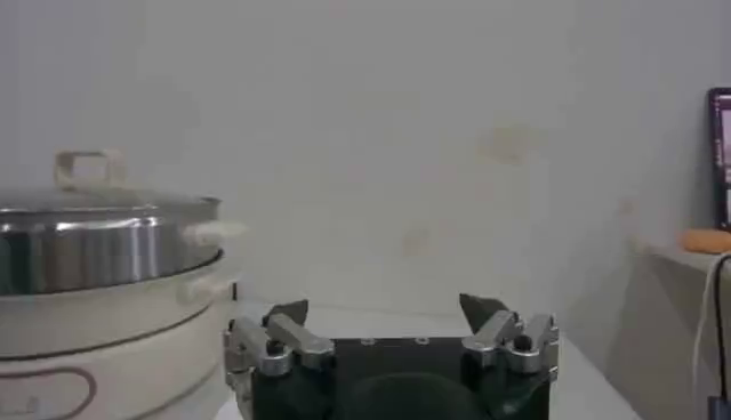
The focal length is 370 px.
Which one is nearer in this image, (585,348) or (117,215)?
(117,215)

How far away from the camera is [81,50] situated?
2.504 feet

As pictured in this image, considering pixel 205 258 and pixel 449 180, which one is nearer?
pixel 205 258

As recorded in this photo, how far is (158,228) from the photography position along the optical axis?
38.5 centimetres

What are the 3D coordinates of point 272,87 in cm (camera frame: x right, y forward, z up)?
(-18.3, 71.0, 24.4)

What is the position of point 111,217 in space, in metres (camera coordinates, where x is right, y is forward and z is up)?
(-0.246, 0.353, -0.002)

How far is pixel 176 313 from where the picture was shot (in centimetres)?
40.9

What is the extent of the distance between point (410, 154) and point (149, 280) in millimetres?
464

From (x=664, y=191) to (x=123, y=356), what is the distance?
31.26 inches

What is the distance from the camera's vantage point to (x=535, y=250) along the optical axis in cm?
66.2

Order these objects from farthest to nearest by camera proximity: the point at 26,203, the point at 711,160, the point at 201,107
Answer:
the point at 201,107
the point at 711,160
the point at 26,203

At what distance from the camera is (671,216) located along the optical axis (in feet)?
2.005

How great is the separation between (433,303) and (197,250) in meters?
0.442

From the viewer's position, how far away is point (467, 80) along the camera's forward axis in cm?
64.9

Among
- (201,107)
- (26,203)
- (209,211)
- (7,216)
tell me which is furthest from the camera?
(201,107)

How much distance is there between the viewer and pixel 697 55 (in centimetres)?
58.0

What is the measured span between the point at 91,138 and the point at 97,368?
2.041 feet

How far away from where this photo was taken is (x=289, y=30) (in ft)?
2.272

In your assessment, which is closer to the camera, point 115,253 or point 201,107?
point 115,253

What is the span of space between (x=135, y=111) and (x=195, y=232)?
1.648 ft

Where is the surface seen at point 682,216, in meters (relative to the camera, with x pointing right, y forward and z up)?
(0.520, 0.608, -0.002)

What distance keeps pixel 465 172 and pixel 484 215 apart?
0.275 feet

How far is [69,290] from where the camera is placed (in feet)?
1.090
